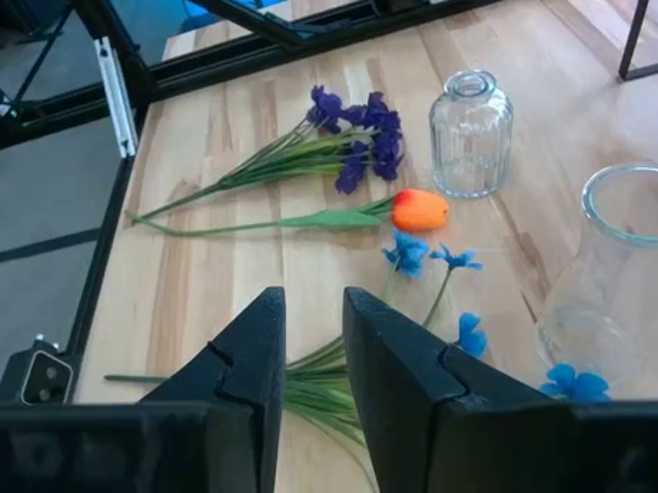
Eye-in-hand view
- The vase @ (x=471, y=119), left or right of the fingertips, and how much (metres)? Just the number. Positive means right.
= +0.129
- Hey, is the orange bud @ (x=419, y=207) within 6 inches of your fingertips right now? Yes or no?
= No
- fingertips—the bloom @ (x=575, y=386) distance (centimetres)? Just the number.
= 24.4
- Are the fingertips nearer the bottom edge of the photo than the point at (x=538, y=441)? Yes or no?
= No
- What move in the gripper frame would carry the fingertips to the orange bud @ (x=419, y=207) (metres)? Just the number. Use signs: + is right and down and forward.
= +0.099, +0.055, +0.256
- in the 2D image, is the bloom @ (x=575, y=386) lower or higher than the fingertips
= Lower
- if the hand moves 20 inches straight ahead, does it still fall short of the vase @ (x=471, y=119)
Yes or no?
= No
